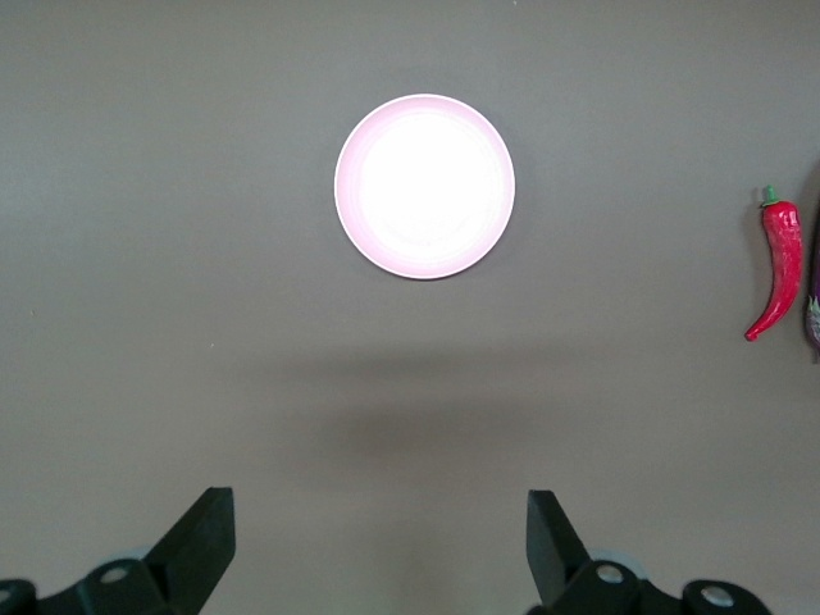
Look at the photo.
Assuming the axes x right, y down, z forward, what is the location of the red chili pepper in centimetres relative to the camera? 40.6, -10.4, 54.2
